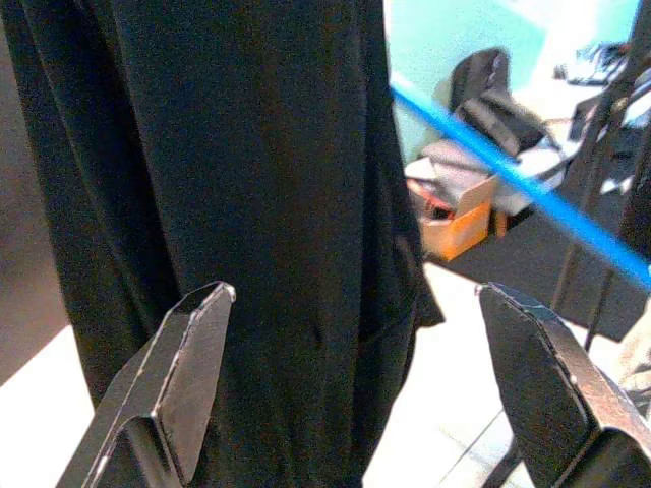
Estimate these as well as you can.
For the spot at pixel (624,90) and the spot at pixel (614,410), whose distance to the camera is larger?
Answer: the spot at pixel (624,90)
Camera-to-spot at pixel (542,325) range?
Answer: approx. 8.4 cm
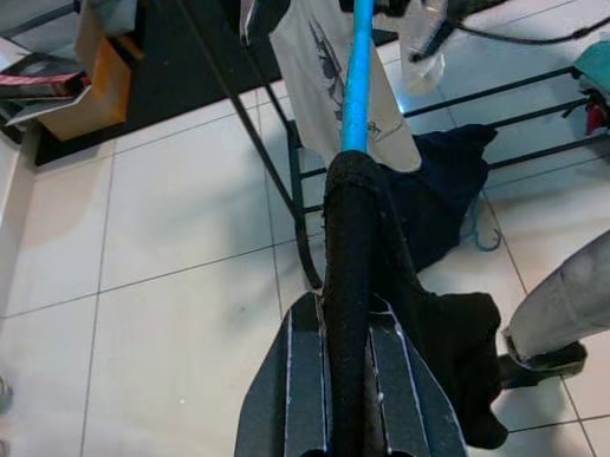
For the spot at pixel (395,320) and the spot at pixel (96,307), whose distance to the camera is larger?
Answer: the spot at pixel (96,307)
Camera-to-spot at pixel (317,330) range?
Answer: approx. 8.3 cm
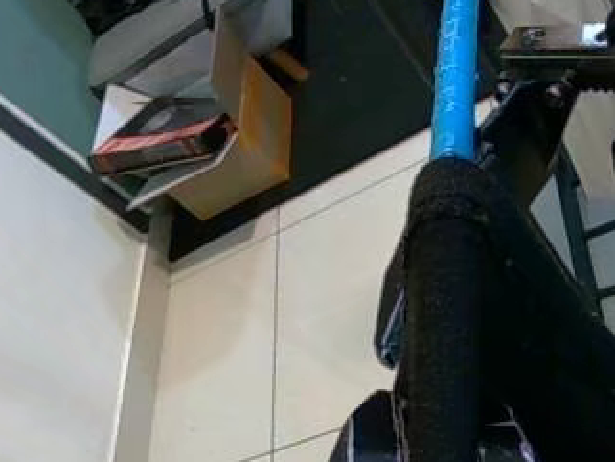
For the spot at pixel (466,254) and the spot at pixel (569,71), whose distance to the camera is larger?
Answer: the spot at pixel (569,71)
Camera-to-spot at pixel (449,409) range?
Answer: approx. 8.5 cm
